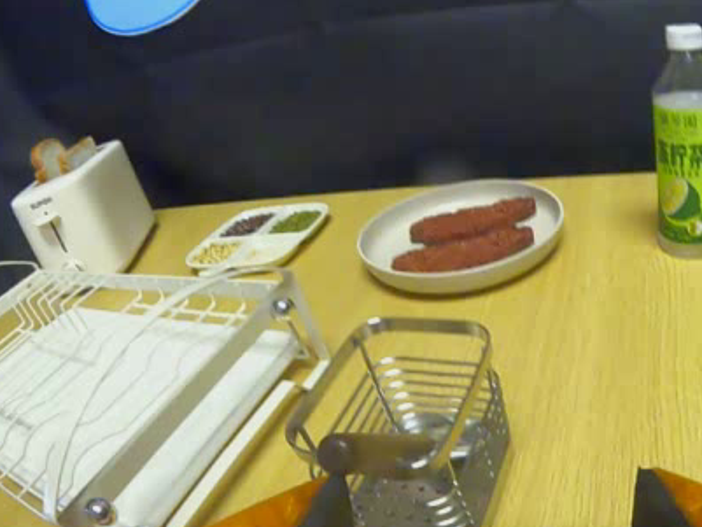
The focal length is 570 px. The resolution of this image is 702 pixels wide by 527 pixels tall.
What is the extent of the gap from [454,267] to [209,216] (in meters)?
0.474

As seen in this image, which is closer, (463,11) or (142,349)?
(142,349)

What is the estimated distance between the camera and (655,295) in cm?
39.2

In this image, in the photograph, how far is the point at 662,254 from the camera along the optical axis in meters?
0.441

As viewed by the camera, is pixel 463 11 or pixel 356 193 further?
pixel 356 193

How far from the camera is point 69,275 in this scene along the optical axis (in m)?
0.680

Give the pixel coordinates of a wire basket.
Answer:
(419, 457)

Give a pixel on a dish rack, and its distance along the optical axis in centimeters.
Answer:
(105,396), 46.0 centimeters

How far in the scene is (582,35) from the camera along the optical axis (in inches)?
24.17

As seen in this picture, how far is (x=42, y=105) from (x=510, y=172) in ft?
2.877

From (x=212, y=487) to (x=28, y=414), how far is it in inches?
10.34

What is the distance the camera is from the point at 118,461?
0.905 ft

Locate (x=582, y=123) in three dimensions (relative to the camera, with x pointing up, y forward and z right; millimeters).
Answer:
(210, 674, 291)

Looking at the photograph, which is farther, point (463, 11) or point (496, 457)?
point (463, 11)

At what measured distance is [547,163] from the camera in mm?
718

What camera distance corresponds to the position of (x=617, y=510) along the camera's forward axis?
0.242m

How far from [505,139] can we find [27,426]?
676mm

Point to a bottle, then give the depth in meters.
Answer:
(690,144), 0.371 meters

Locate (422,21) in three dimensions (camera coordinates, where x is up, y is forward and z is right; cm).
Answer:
(35.3, 67.0, 7.7)

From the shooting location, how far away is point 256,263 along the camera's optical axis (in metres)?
0.616

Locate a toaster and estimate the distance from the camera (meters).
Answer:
(83, 205), 0.670 meters
